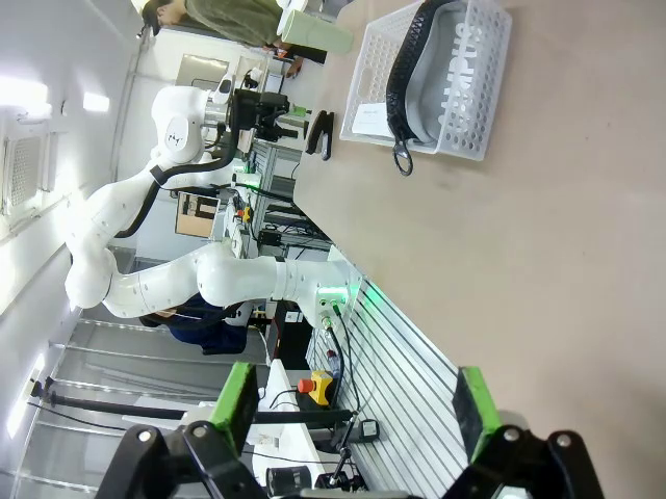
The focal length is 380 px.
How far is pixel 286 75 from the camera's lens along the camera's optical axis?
3993mm

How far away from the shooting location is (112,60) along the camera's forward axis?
3219 mm

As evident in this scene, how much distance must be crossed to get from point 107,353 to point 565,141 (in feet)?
12.94

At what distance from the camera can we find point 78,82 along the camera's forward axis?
100.43 inches

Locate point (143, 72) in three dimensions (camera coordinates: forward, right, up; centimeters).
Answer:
(388.1, -238.0, 230.9)

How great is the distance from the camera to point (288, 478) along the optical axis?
0.78 metres

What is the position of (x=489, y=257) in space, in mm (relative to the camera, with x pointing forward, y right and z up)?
(379, 166, 0)

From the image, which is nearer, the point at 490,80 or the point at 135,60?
the point at 490,80

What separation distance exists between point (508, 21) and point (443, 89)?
0.403 ft

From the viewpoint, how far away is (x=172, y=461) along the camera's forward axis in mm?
82

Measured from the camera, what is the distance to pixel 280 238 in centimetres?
271.5

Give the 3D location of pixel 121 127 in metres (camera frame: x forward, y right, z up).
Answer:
(4.001, -2.663, 1.626)

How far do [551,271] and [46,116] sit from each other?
309.1 centimetres

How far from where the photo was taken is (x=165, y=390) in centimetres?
318.0

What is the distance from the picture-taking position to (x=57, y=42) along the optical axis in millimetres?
1986

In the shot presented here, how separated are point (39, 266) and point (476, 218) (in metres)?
3.25

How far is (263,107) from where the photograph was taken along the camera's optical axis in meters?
0.78

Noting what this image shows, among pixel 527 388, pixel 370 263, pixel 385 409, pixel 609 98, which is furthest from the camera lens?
pixel 385 409

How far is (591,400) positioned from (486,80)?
1.124 feet

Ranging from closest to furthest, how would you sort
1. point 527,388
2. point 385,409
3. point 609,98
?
point 609,98 → point 527,388 → point 385,409

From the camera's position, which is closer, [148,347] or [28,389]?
[28,389]

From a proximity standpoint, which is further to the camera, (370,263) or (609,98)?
(370,263)

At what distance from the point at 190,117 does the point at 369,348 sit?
665 mm
